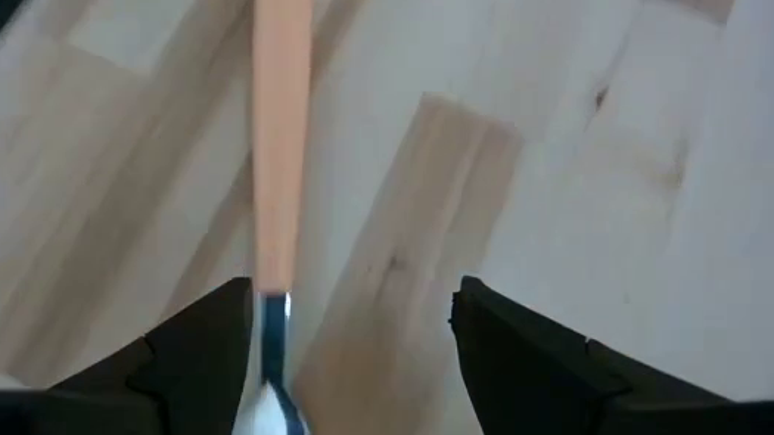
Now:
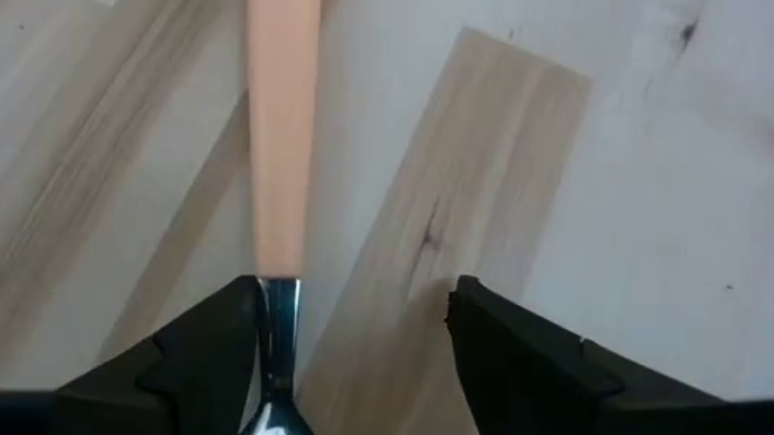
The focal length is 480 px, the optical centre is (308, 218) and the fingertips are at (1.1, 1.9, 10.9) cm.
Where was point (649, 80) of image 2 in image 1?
[570, 135]
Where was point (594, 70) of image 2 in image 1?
[527, 127]
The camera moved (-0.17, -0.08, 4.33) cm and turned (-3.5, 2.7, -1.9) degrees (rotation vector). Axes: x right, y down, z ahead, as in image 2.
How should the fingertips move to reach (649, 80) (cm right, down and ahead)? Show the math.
Same point in image 1: (570, 135)
Lens distortion: small
With the camera's turn undone = (570, 135) rotated by (3.5, -2.7, 1.9) degrees = (547, 115)
Disparity in x = 547 - 649 = -102 px
Pixels from centre = 547 - 308 = 239 px
Depth = (focal length * move right - pixels from centre * move ahead) / disparity = (480 * (-0.17) - 239 * 4.33) / (-102) = (-81.6 - 1034.87) / (-102) = -1116.47 / (-102) = 10.9 cm
Right of the camera: about 7.9 cm
Down from the camera: about -3.2 cm
From the fingertips = (right, down, depth) - fingertips = (7.9, -3.2, 10.9) - (1.1, 1.9, 10.9) = (6.8, -5.1, 0.0) cm
Between the fingers? no
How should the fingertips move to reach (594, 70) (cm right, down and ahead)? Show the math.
Same point in image 1: (527, 127)
Lens distortion: small
With the camera's turn undone = (527, 127) rotated by (3.5, -2.7, 1.9) degrees = (506, 105)
Disparity in x = 506 - 594 = -88 px
Pixels from centre = 506 - 308 = 198 px
Depth = (focal length * move right - pixels from centre * move ahead) / disparity = (480 * (-0.17) - 198 * 4.33) / (-88) = (-81.6 - 857.34) / (-88) = -938.94 / (-88) = 10.7 cm
Right of the camera: about 6.5 cm
Down from the camera: about -3.4 cm
From the fingertips = (right, down, depth) - fingertips = (6.5, -3.4, 10.7) - (1.1, 1.9, 10.9) = (5.4, -5.3, -0.2) cm
Between the fingers? no
